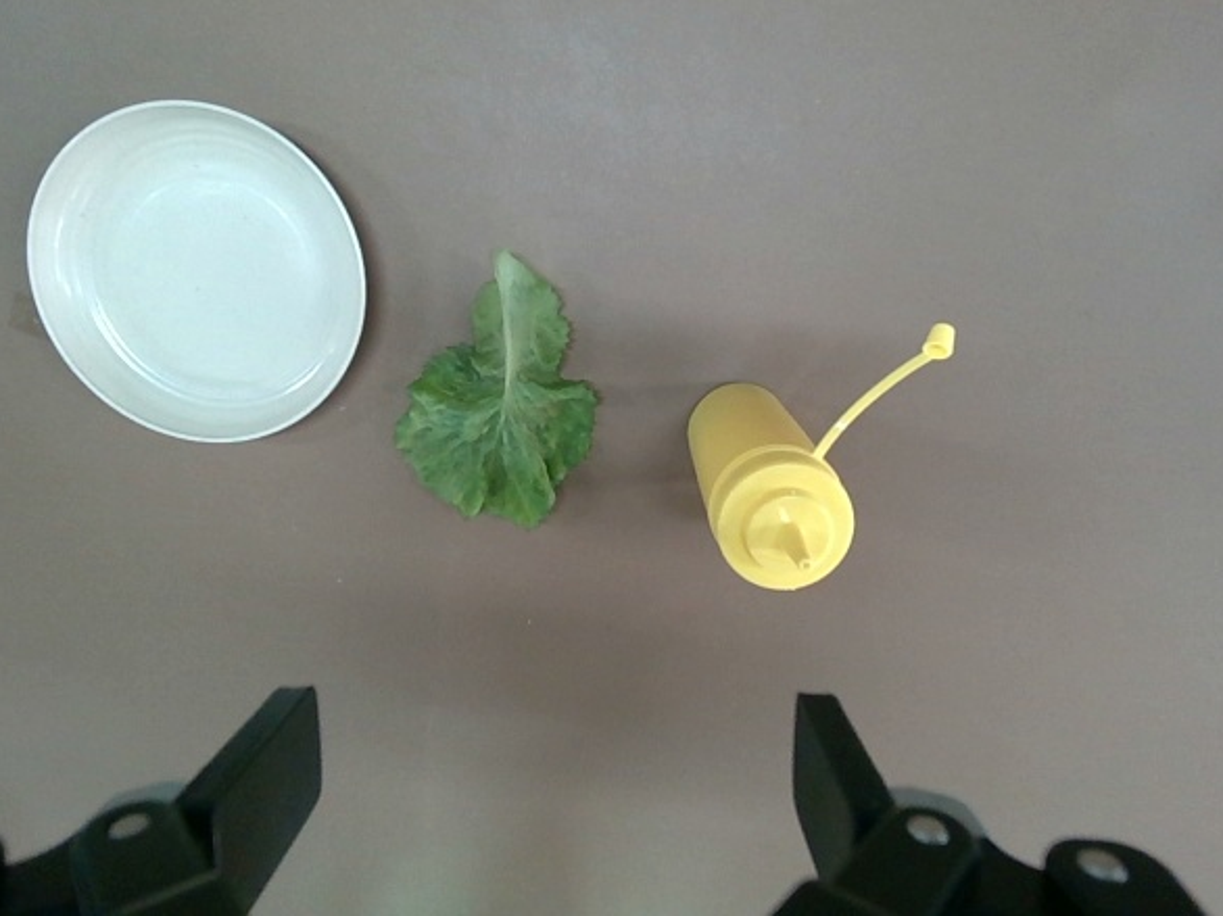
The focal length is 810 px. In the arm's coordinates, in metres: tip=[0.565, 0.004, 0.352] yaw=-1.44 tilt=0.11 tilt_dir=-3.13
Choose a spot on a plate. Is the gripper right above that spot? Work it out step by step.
Plate: at (199, 284)
Spot straight below the gripper: (602, 385)
Error right in the picture ~ -0.246 m
Error up in the picture ~ 0.067 m
Picture right, in the arm's axes = (cos(yaw), sin(yaw)) = (cos(-1.44), sin(-1.44)) = (0.130, -0.991)
Picture up, in the arm's axes = (-sin(yaw), cos(yaw)) = (0.991, 0.130)
Move = error right * picture right + error up * picture up = -0.246 * (0.130, -0.991) + 0.067 * (0.991, 0.130) = (0.034, 0.252) m
New position = tip + move = (0.565, 0.004) + (0.034, 0.252) = (0.599, 0.256) m
Distance to move = sqrt(0.034**2 + 0.252**2) = 0.254 m
Lined up (within 0.02 m)? 0.254 >= 0.02, so no
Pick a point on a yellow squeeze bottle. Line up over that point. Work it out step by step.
Yellow squeeze bottle: at (777, 503)
Spot straight below the gripper: (602, 385)
Error right in the picture ~ 0.078 m
Error up in the picture ~ -0.020 m
Picture right, in the arm's axes = (cos(yaw), sin(yaw)) = (cos(-1.44), sin(-1.44)) = (0.130, -0.991)
Picture up, in the arm's axes = (-sin(yaw), cos(yaw)) = (0.991, 0.130)
Move = error right * picture right + error up * picture up = 0.078 * (0.130, -0.991) + (-0.020) * (0.991, 0.130) = (-0.010, -0.080) m
New position = tip + move = (0.565, 0.004) + (-0.010, -0.080) = (0.555, -0.076) m
Distance to move = sqrt((-0.010)**2 + (-0.080)**2) = 0.081 m
Lined up already (within 0.02 m)? 0.081 >= 0.02, so no
